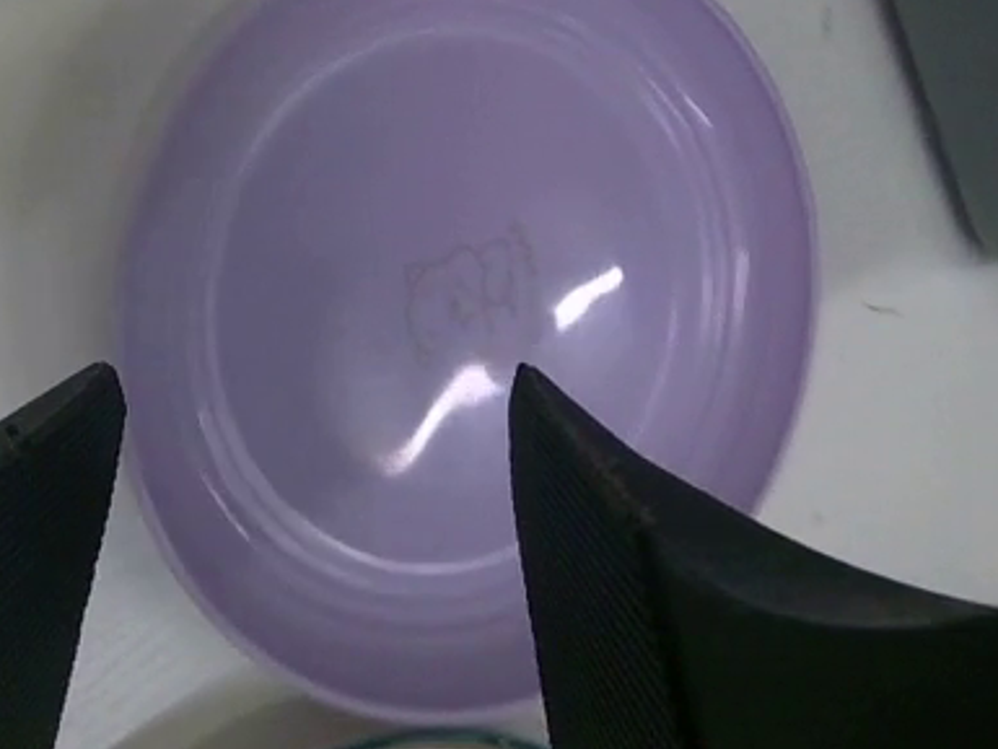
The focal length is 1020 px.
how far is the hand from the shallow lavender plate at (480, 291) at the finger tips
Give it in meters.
roughly 0.127 m
